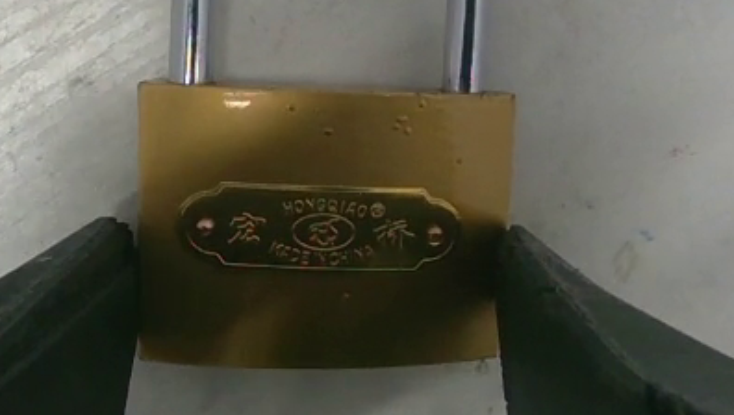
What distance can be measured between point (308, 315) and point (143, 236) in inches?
1.25

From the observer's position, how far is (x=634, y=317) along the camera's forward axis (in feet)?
0.326

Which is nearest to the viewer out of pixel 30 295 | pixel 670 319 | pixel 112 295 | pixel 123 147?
pixel 30 295

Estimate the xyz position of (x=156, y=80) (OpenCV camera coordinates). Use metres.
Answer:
(-0.039, -0.023, 0.144)

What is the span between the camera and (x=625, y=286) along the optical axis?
169 mm

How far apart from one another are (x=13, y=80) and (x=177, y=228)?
0.041m

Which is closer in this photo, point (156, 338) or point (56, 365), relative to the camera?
point (56, 365)

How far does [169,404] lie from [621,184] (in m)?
0.100

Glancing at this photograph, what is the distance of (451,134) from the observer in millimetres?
139

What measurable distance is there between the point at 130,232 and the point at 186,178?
0.015 meters

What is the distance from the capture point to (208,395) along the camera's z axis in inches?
6.31

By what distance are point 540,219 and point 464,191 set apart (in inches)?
1.08

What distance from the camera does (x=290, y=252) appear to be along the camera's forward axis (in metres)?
0.139

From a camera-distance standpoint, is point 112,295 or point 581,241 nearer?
point 112,295

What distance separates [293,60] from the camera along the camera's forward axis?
147mm

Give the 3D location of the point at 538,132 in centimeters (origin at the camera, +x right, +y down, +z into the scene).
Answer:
(3.3, -1.5, 15.8)

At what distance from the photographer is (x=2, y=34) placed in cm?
13.8

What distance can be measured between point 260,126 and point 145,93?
2.0cm

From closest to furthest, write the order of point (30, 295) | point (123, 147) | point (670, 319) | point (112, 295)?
1. point (30, 295)
2. point (112, 295)
3. point (123, 147)
4. point (670, 319)

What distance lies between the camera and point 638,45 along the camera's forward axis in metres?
0.157

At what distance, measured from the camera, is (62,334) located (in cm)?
10.6

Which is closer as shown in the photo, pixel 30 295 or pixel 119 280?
pixel 30 295

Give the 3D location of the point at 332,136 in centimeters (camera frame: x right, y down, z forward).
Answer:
(-0.6, -1.2, 13.6)
